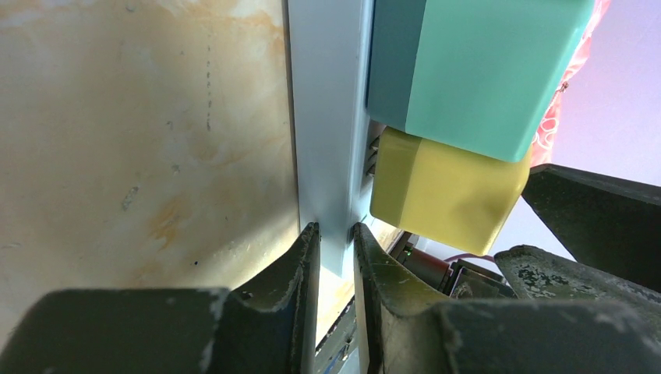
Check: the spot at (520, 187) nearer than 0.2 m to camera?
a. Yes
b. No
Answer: a
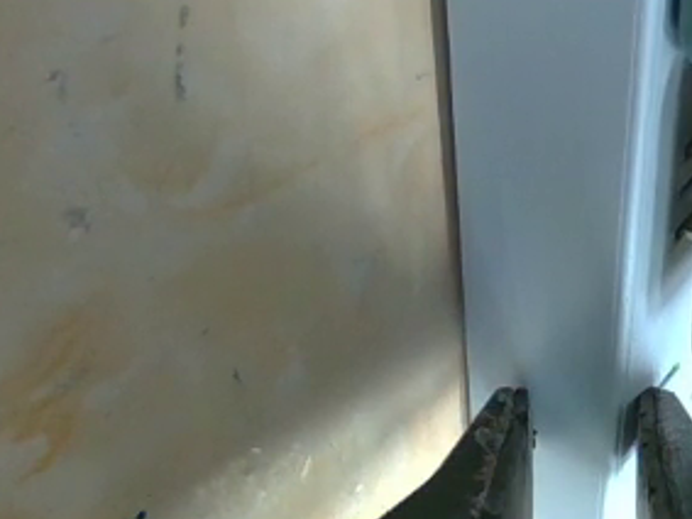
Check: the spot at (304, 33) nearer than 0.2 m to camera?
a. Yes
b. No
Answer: a
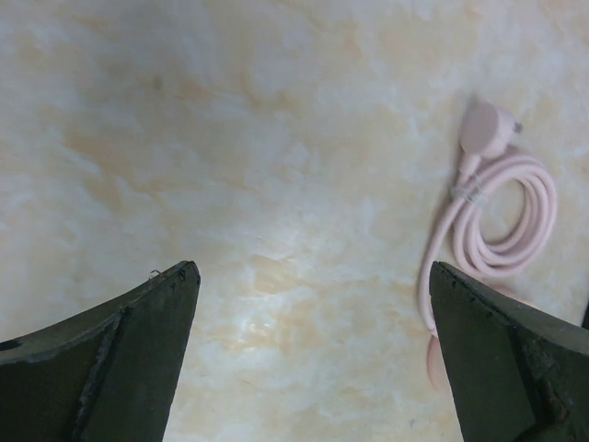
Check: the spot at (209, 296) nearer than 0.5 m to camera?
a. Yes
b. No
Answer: a
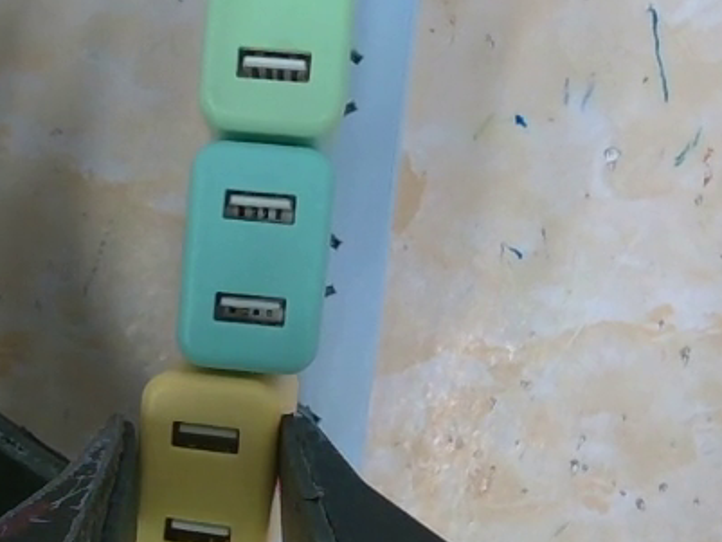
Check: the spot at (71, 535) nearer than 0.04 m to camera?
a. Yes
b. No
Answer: b
